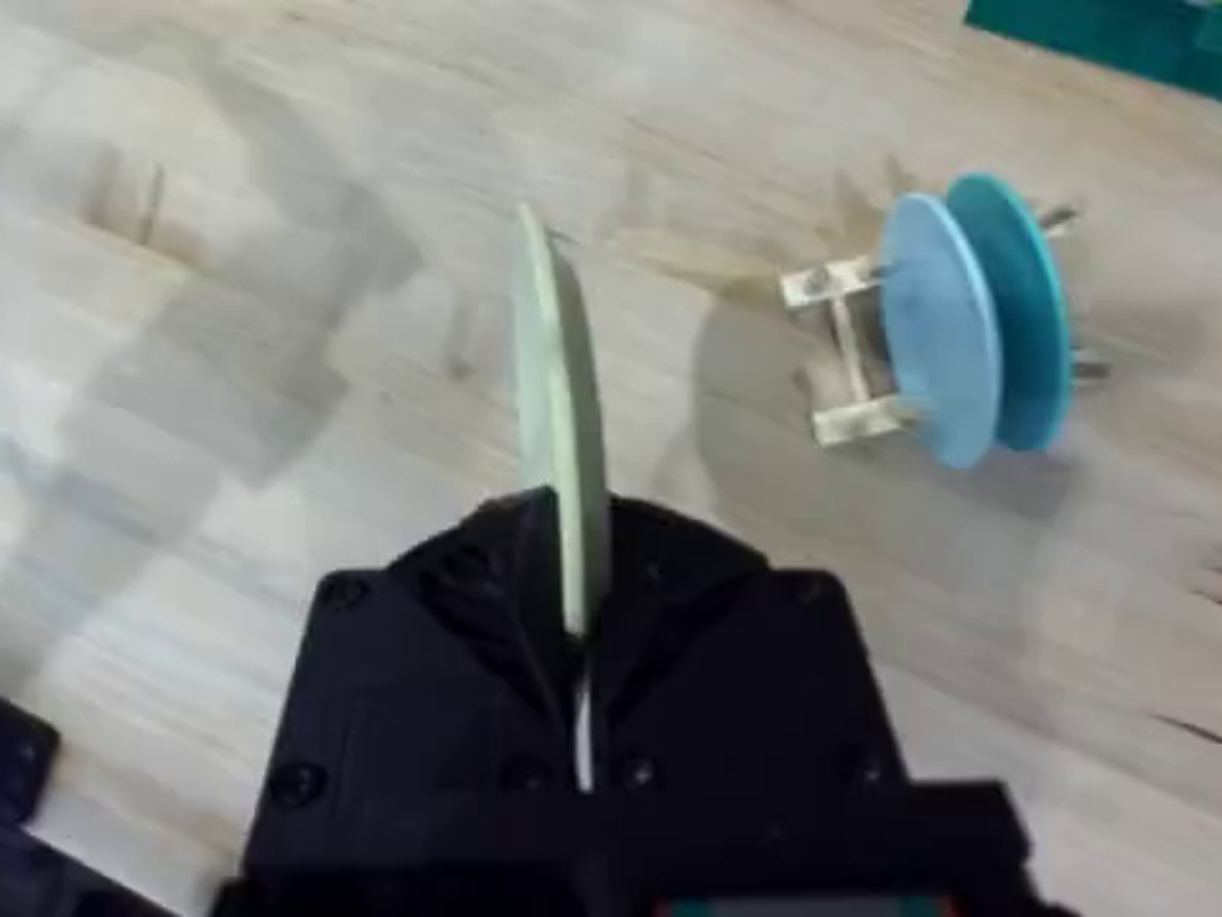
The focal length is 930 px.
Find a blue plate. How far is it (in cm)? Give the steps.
Position in the image: (935, 291)
Edge pixels: (912, 193), (970, 465)
Size in the image = sqrt((970 - 912)^2 + (465 - 193)^2) = 278 px
Physical size: about 10.9 cm
Distance = focal length * physical size / size in the image = 930 * 10.9 / 278 = 36.5 cm
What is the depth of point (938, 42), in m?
0.43
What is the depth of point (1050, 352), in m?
0.33
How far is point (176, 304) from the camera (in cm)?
52.0
